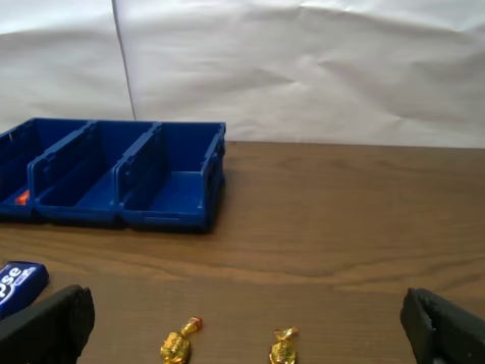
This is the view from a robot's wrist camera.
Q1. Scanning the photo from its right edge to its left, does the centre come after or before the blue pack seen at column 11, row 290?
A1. before

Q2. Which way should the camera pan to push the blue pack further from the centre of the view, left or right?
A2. right

